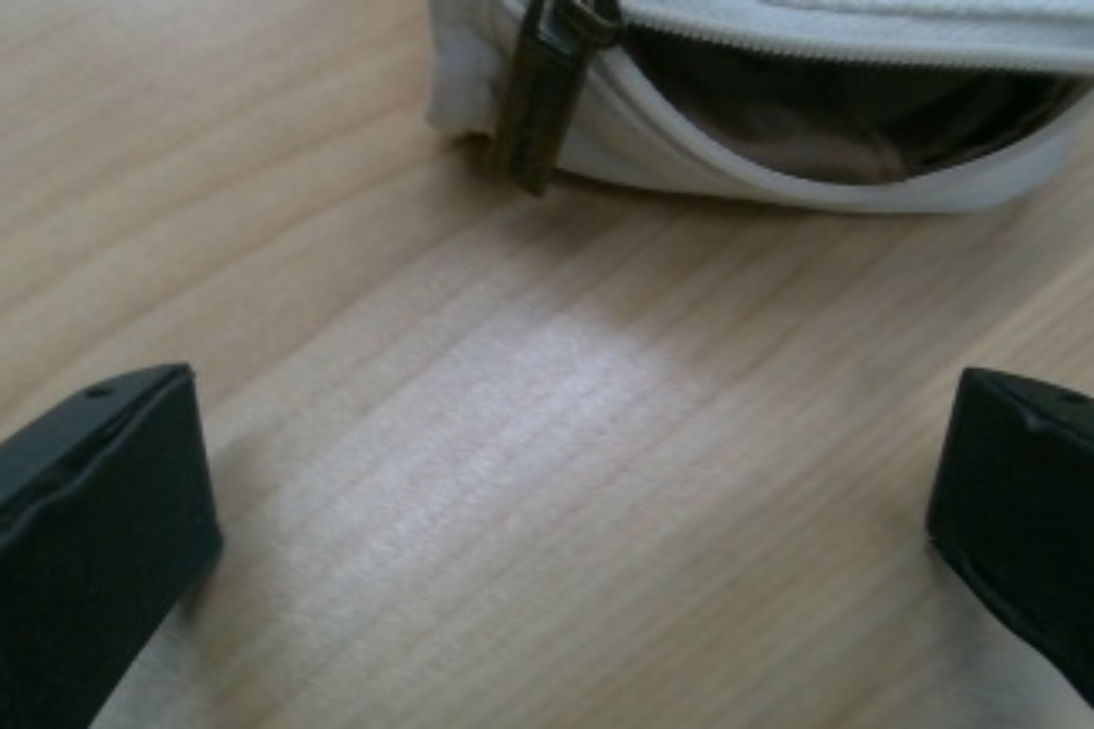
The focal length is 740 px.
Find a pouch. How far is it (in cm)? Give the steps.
Location: (869, 106)
Edge pixels: (430, 104), (1092, 104)
Size in pixels = 1092 - 430 = 662 px
True size ≈ 9.4 cm
Distance from the camera = focal length × true size / size in pixels = 740 × 9.4 / 662 = 10.5 cm
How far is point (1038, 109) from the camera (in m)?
0.103
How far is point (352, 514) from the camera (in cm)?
9.6
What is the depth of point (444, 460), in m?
0.099
